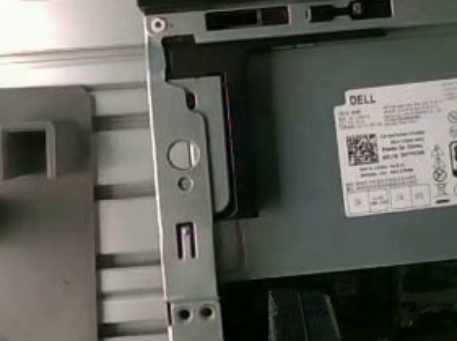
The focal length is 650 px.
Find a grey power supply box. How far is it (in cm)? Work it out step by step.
Pixel: (431, 143)
Opposite edges: (395, 31), (419, 262)
Span in pixels = sqrt((419 - 395)^2 + (262 - 31)^2) = 232 px
Physical span ≈ 7.9 cm
Distance = focal length * physical span / span in pixels = 650 * 7.9 / 232 = 22.1 cm
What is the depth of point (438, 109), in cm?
21.9
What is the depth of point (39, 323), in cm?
36.4
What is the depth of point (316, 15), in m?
0.209
